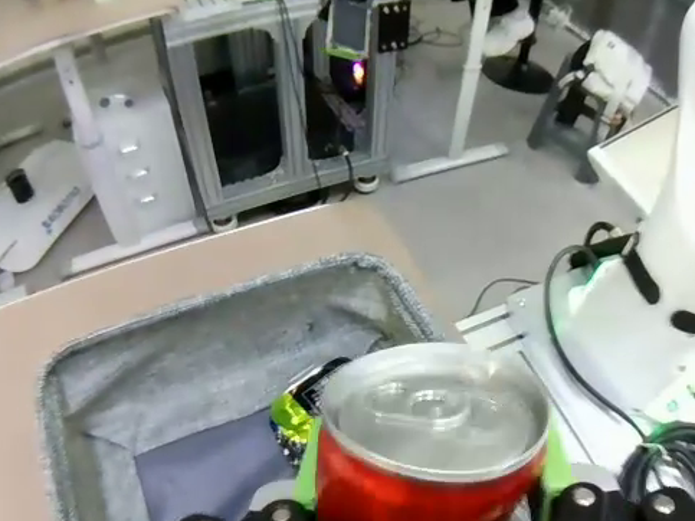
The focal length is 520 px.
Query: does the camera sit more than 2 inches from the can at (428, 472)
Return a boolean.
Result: True
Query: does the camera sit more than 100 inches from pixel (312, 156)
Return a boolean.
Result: False
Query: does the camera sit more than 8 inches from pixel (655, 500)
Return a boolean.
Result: False
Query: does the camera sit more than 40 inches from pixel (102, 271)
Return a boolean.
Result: False
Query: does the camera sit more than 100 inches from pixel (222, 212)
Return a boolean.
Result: False
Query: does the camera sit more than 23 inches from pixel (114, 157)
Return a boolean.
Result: True
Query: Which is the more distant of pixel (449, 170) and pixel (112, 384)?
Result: Pixel (449, 170).
